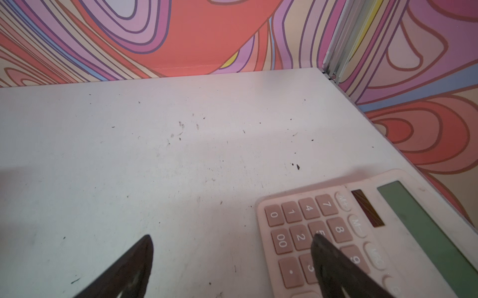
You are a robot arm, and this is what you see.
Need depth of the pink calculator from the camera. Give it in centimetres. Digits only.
14

